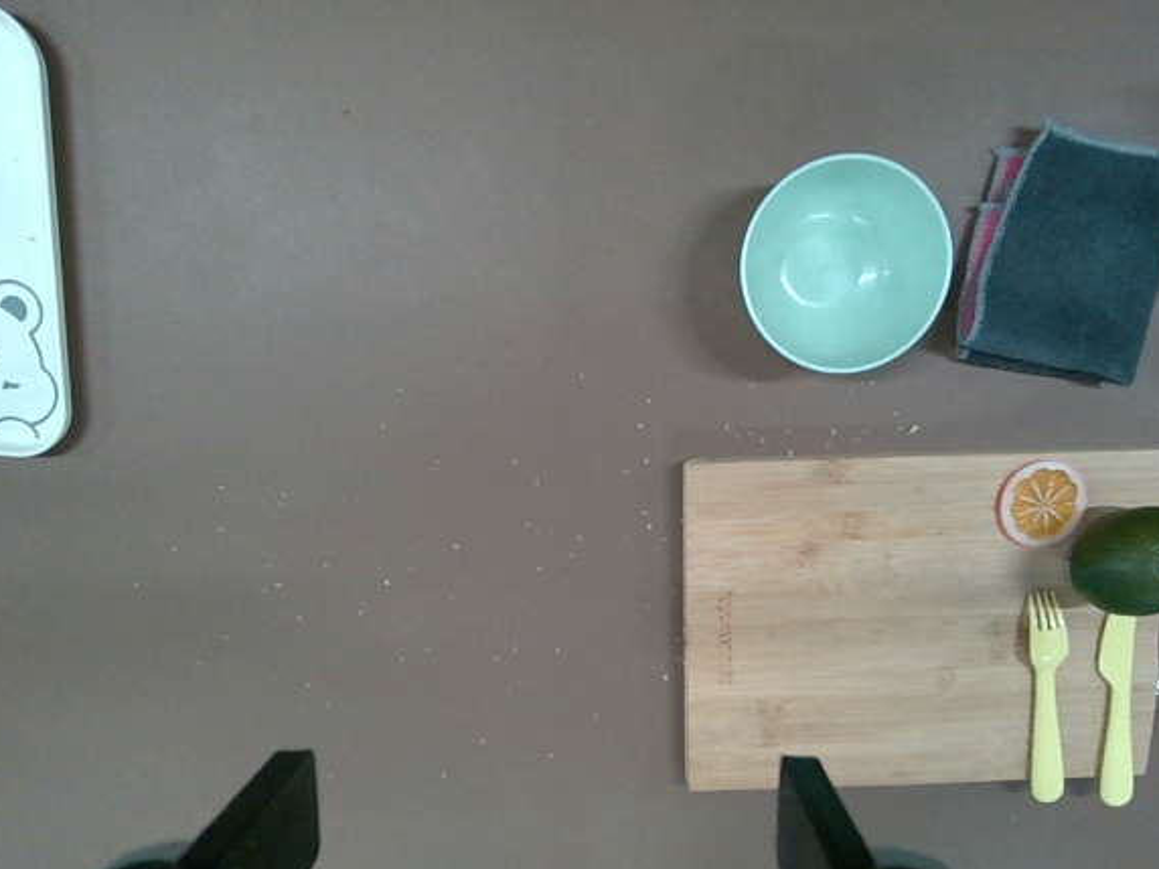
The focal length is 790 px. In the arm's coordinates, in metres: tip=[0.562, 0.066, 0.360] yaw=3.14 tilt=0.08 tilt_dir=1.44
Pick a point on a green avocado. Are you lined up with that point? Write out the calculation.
Green avocado: pixel (1147, 560)
Going straight down, the gripper lands at: (589, 474)
Error right in the picture ≈ 0.329 m
Error up in the picture ≈ -0.044 m
Picture right, in the arm's axes = (cos(yaw), sin(yaw)) = (cos(3.14), sin(3.14)) = (-1.000, 0.002)
Picture up, in the arm's axes = (-sin(yaw), cos(yaw)) = (-0.002, -1.000)
Move = error right · picture right + error up · picture up = 0.329 · (-1.000, 0.002) + (-0.044) · (-0.002, -1.000) = (-0.329, 0.045) m
Goal = tip + move = (0.562, 0.066) + (-0.329, 0.045) = (0.233, 0.111) m
Distance to move = √((-0.329)² + 0.045²) = 0.332 m
Lined up (within 0.02 m)? 0.332 ≥ 0.02, so no
